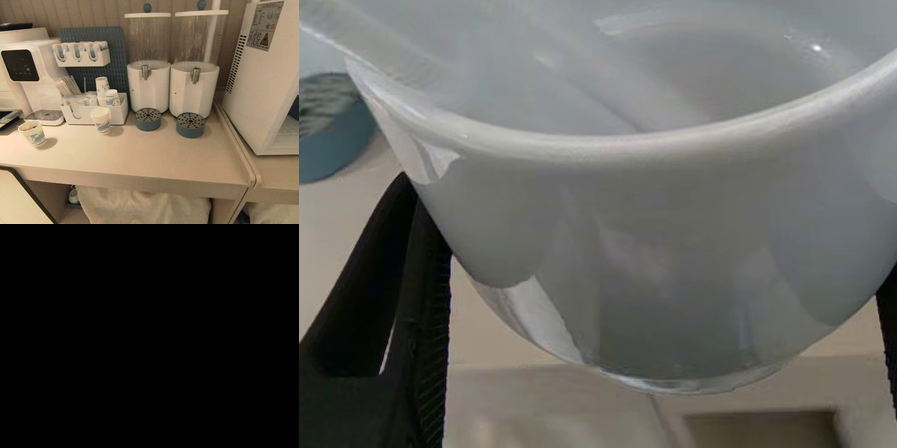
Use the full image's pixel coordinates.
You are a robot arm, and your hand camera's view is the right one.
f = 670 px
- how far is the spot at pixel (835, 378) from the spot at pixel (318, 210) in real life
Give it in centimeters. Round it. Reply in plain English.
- Straight-line distance, the spot at pixel (318, 210) to the spot at pixel (835, 378): 50cm.
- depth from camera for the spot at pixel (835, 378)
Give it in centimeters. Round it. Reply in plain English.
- The spot at pixel (835, 378) appears at a camera distance of 44cm.
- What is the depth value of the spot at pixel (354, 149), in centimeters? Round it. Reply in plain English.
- The camera is separated from the spot at pixel (354, 149) by 69cm.
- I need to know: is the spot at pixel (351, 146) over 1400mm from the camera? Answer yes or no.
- no
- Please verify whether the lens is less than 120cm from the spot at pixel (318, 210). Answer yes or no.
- yes
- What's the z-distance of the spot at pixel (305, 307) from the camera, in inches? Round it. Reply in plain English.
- The spot at pixel (305, 307) is at a depth of 23in.
